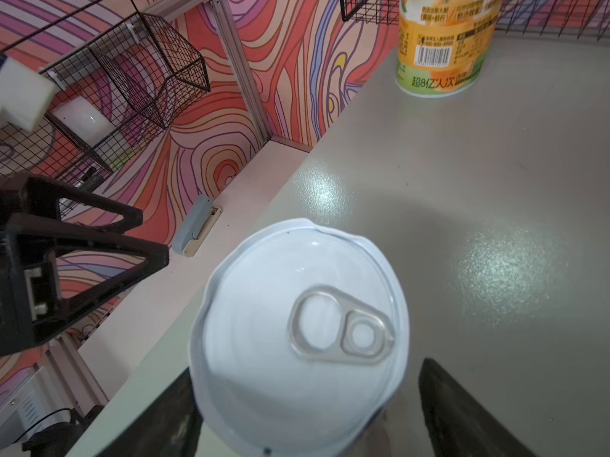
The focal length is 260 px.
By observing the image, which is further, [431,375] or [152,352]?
[152,352]

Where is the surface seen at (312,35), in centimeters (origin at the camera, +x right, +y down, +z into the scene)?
(1.6, -39.0, 55.2)

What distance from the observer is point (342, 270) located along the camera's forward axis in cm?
8.9

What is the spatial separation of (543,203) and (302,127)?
0.687 meters

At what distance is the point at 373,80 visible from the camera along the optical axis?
0.867 ft

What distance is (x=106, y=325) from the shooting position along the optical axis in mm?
595

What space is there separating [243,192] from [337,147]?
55.3 centimetres

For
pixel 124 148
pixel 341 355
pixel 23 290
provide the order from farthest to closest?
pixel 124 148 → pixel 23 290 → pixel 341 355

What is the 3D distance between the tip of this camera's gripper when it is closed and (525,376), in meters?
0.102

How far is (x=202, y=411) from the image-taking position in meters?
0.072

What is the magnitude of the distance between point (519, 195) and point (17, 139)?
2.249ft

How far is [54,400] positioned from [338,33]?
0.907m

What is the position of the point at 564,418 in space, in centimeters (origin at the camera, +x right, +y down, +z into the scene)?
(10.7, 7.3, 10.4)

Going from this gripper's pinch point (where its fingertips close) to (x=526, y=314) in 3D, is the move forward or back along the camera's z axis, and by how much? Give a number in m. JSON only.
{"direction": "forward", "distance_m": 0.032}

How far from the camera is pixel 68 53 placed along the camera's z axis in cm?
43.7

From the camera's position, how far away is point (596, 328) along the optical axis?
117mm

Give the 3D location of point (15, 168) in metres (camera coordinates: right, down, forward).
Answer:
(-0.497, -0.097, 0.446)

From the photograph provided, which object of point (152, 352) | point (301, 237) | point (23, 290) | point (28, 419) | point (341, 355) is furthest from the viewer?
point (28, 419)

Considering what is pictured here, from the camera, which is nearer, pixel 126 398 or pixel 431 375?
pixel 431 375

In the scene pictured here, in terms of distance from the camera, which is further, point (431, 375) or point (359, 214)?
point (359, 214)

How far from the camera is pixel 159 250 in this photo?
0.606ft

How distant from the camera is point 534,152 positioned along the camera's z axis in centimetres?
17.5

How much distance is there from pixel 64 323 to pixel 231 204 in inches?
23.05

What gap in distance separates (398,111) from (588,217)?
148mm

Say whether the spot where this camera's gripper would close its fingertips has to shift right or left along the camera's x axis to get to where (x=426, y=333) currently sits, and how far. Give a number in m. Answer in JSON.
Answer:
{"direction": "right", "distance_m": 0.063}

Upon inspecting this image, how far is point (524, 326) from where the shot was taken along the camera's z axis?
4.86 inches

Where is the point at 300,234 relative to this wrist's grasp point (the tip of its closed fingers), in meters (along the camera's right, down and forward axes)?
(-0.002, -0.048, 0.003)
